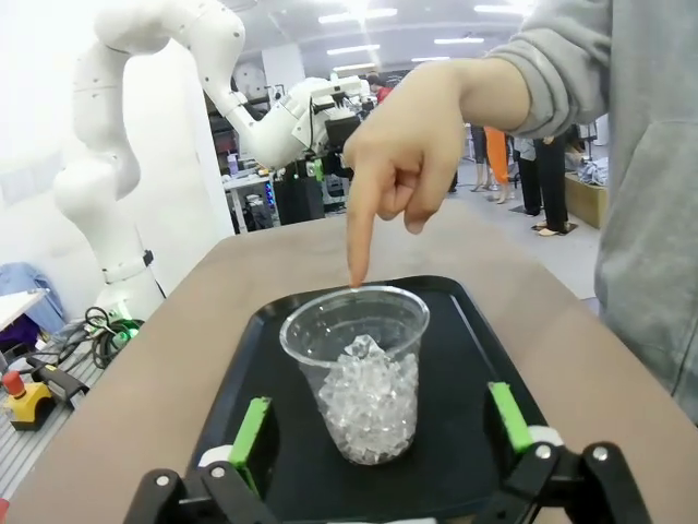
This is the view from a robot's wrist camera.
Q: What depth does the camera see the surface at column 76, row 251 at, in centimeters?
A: 180
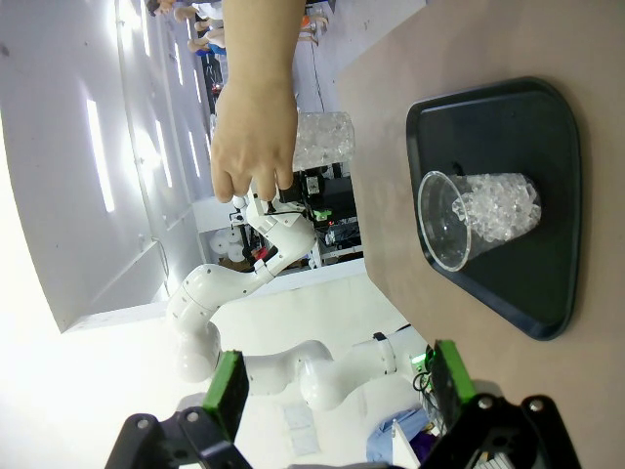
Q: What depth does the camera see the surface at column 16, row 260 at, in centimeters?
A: 177
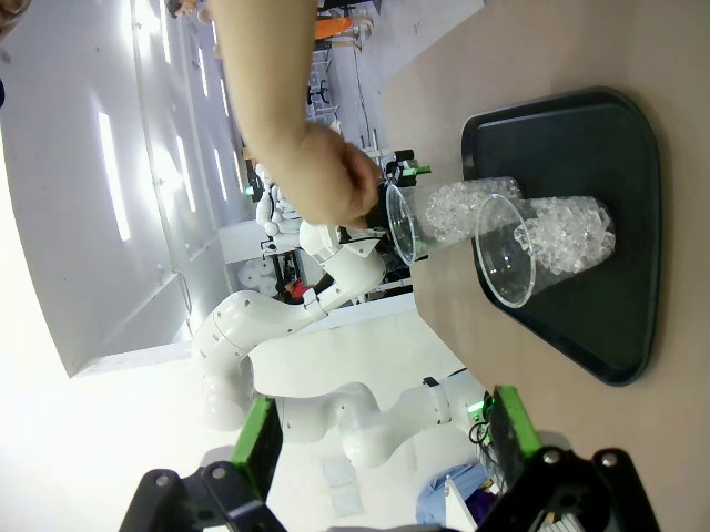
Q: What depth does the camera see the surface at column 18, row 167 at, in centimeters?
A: 171
